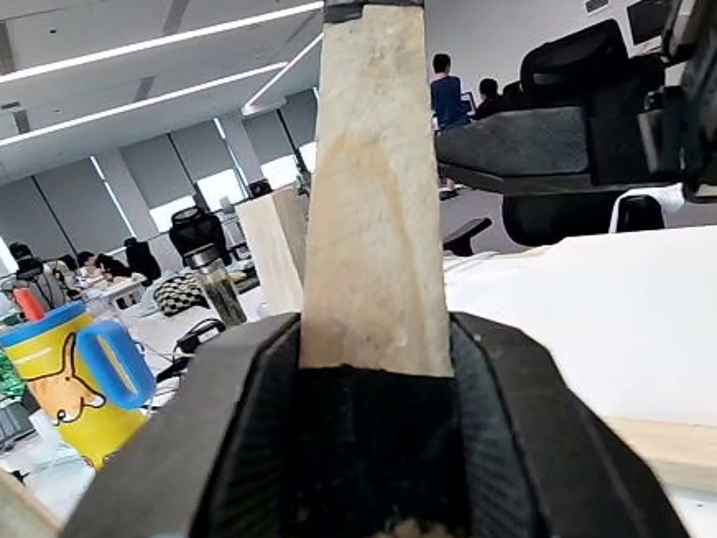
Estimate the camera's range to the surface at column 46, row 402.
A: 32.7 cm B: 51.8 cm C: 130.2 cm D: 82.1 cm
Answer: B
What depth does the camera see the surface at column 420, row 288 at?
A: 9.5 cm B: 5.5 cm C: 3.1 cm
Answer: A
How far from the camera would you say the surface at column 397, row 99 is?
A: 5.2 cm B: 2.4 cm C: 1.1 cm D: 11.4 cm
Answer: D
Please report the distance between the lens and the surface at column 342, row 438.
A: 4.1 cm B: 16.9 cm C: 8.4 cm D: 2.0 cm
Answer: C
What's the as-the-crow-flies distance from the surface at column 420, row 288 to the surface at column 132, row 375?
A: 49.4 cm B: 104.0 cm
Answer: A
Determine whether the surface at column 504, row 334 is positioned farther from the camera than the surface at column 132, row 375.
A: Yes B: No
Answer: B
